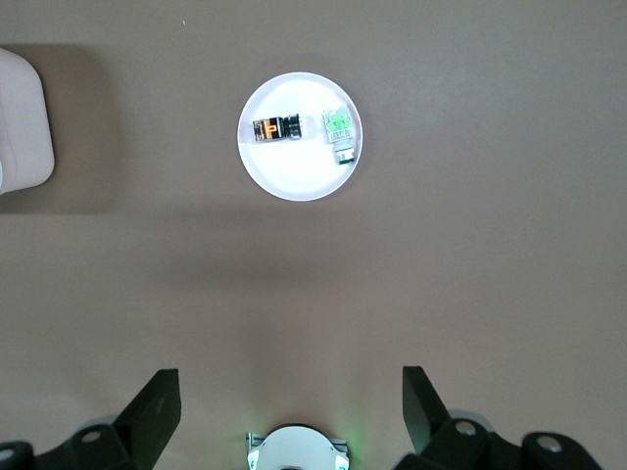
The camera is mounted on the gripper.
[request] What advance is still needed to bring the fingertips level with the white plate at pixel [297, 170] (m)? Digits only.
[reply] 0.431
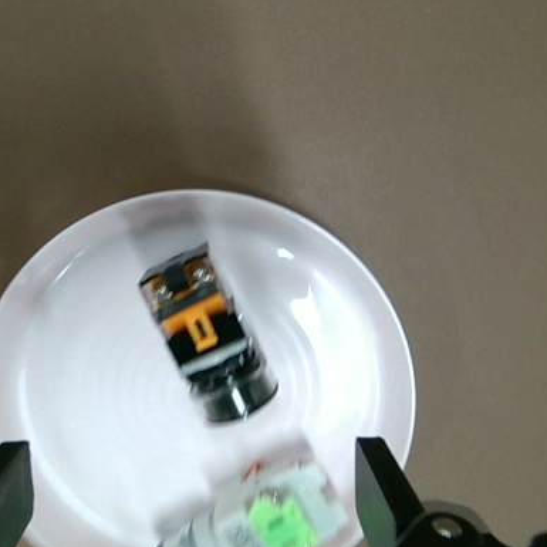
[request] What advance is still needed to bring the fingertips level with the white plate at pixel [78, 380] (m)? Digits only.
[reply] 0.074
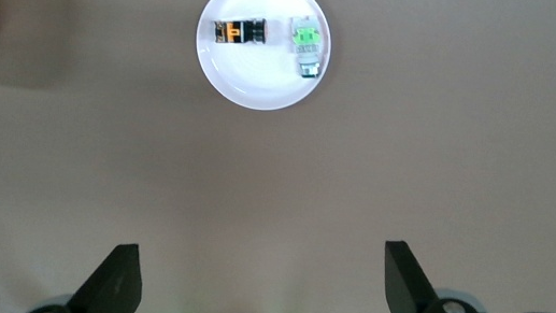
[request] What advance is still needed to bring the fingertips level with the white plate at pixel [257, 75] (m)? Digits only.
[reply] 0.439
